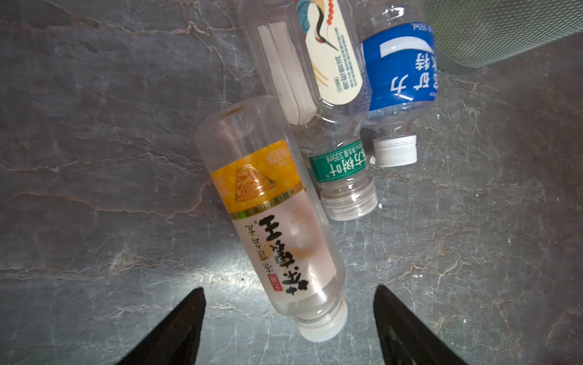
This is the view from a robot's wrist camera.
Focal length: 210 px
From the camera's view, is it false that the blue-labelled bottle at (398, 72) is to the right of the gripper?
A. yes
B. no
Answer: B. no
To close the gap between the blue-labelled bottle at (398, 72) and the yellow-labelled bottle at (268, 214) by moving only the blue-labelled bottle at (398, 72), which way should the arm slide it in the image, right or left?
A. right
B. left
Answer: B. left
